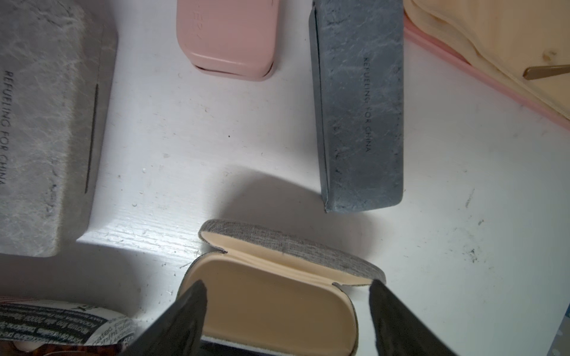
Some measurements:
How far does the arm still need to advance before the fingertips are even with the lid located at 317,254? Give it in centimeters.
5 centimeters
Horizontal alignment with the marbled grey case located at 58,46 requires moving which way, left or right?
left
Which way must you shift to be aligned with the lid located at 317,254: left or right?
right
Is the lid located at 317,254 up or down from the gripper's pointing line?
down
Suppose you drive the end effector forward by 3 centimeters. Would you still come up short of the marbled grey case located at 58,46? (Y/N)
Y
